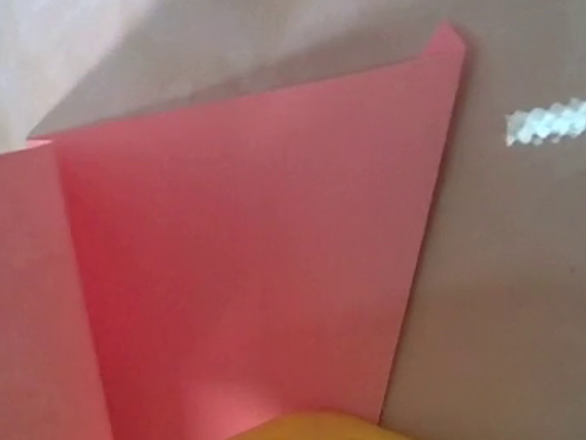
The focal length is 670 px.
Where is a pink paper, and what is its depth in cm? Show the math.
Position in the image: (250, 230)
Edge pixels: (254, 96), (327, 408)
Apparent span = sqrt((327 - 254)**2 + (408 - 96)**2) = 320 px
Physical span ~ 4.3 cm
Depth = focal length * physical span / apparent span = 670 * 4.3 / 320 = 9.0 cm
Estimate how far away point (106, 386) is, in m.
0.117
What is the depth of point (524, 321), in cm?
7.2
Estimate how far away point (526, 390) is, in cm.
7.4
